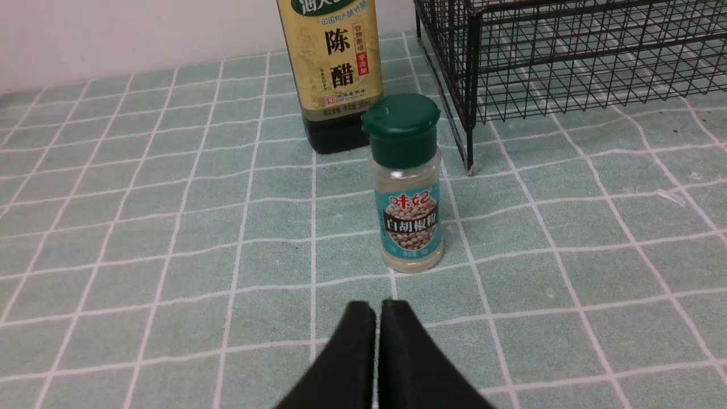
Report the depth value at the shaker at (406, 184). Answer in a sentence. I'd say 25.9 centimeters.
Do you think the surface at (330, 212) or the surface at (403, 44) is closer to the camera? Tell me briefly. Should be the surface at (330, 212).
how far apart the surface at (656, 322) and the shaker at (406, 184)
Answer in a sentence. They're about 14.8 centimeters apart.
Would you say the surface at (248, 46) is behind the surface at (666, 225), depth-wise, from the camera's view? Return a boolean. true
